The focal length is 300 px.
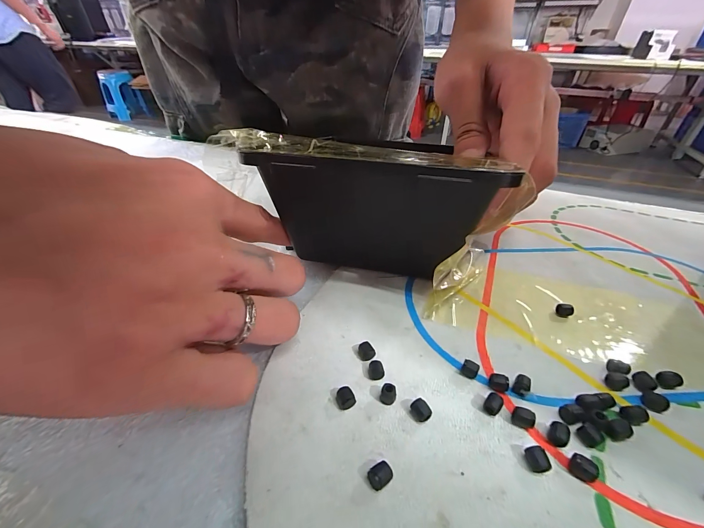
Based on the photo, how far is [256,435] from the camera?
0.310 feet

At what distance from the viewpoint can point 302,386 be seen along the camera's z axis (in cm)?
10.9

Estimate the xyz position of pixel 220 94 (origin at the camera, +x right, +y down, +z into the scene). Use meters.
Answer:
(-0.158, -0.204, 0.358)

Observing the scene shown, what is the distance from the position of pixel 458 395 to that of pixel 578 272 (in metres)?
0.123

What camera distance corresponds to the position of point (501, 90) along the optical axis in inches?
6.51

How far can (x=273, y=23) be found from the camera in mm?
326

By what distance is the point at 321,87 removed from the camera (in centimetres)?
36.2

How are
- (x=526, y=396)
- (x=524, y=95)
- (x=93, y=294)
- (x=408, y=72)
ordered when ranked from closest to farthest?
(x=93, y=294) → (x=526, y=396) → (x=524, y=95) → (x=408, y=72)

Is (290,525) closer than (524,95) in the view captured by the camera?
Yes

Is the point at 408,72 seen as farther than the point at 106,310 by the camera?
Yes

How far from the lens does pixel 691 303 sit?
15.4 centimetres

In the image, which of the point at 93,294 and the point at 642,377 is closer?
the point at 93,294

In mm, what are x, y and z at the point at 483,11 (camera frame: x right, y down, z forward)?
(89, -171, 201)

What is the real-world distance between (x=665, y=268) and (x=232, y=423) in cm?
24.6

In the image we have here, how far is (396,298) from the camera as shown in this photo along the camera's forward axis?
0.150 metres

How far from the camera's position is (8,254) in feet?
0.222

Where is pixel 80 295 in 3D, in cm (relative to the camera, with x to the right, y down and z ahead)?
(-6.8, 0.8, 7.5)

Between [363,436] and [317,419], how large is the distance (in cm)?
1.6

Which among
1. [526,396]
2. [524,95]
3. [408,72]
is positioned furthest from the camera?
[408,72]

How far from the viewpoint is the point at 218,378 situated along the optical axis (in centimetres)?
9.0

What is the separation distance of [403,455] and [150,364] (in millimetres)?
78

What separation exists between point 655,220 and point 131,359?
0.345m
